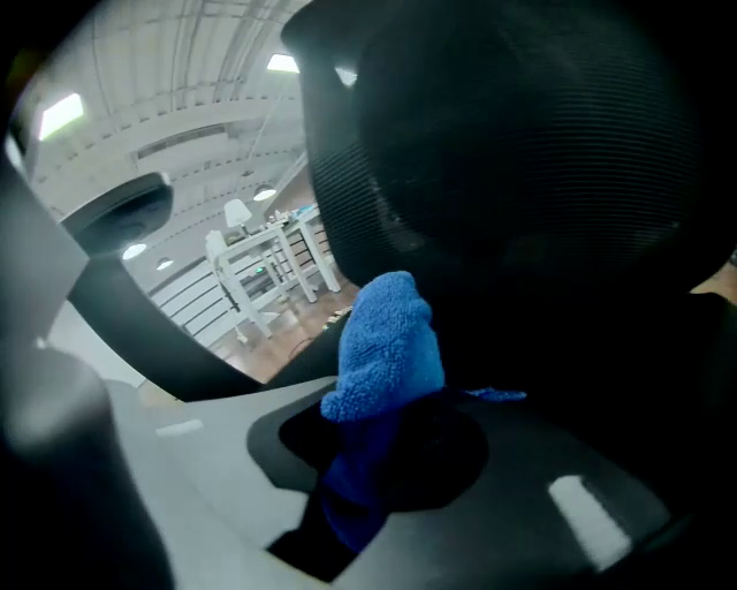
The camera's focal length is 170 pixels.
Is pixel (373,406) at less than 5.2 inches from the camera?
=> Yes.
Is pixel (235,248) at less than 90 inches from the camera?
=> Yes.
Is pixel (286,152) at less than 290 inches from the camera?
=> Yes.
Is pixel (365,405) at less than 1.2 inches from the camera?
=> No.
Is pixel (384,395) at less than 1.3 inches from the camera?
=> No.
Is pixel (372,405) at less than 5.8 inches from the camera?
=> Yes.
